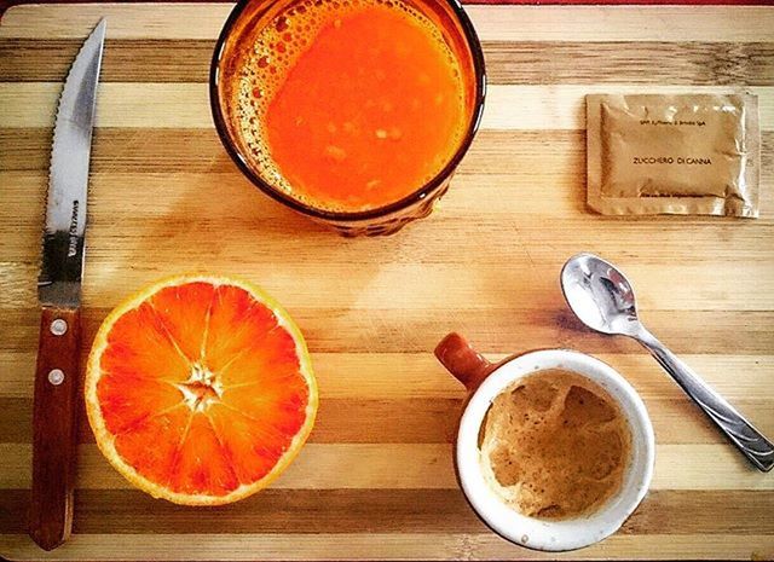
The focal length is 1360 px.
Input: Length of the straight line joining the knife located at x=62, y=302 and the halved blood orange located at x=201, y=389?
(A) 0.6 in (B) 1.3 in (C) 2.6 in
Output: (C) 2.6 in
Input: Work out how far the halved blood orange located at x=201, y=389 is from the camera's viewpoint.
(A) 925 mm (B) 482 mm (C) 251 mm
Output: (B) 482 mm
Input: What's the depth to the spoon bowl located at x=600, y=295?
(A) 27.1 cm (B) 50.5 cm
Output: (B) 50.5 cm
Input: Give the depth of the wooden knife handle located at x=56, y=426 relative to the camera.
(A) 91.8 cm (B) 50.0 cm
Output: (B) 50.0 cm
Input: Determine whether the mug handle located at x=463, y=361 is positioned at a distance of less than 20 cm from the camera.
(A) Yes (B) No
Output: (B) No
